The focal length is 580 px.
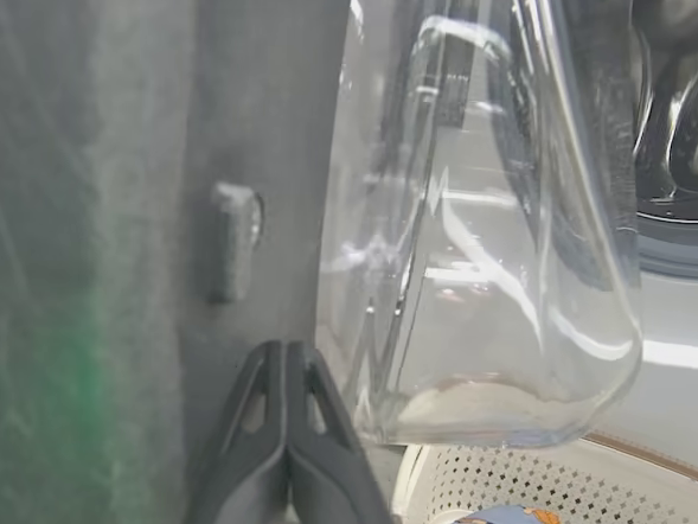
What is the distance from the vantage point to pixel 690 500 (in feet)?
1.77

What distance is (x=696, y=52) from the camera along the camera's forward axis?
70.2 cm

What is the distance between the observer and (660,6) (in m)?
0.69

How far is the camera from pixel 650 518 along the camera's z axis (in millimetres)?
560

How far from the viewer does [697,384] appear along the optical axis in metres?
0.53

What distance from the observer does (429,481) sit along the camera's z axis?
0.56m

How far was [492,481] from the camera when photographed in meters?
0.60

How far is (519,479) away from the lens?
597 mm

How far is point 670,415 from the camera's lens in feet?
1.81
